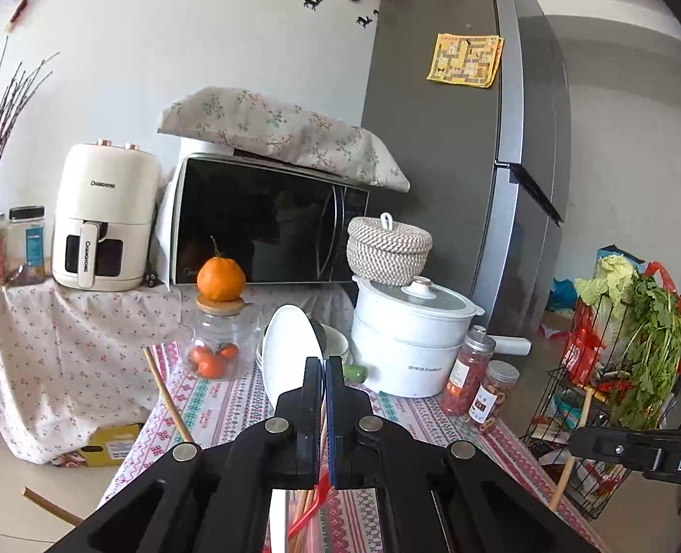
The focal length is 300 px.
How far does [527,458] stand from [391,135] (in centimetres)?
96.2

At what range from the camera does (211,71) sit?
67.6 centimetres

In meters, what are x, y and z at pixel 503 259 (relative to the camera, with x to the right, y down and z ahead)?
(0.396, -0.044, 0.644)

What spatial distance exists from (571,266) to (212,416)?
3.166m

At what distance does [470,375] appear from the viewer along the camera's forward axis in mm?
448

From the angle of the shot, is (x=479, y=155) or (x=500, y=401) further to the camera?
(x=479, y=155)

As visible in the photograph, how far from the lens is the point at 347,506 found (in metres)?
0.261

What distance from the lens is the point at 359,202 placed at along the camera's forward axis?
73.2 centimetres

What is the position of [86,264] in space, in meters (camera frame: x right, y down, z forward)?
(-0.441, -0.027, 0.378)

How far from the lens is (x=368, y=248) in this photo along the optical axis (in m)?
0.543

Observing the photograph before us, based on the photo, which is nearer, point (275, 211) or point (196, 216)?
point (196, 216)

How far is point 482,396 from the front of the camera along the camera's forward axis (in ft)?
1.373

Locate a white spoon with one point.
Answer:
(292,350)

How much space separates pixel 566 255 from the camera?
2.338 metres

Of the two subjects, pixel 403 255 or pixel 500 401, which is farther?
pixel 403 255

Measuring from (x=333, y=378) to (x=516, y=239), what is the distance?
0.731 meters

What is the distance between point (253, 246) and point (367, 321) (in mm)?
281

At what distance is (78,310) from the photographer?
408 mm
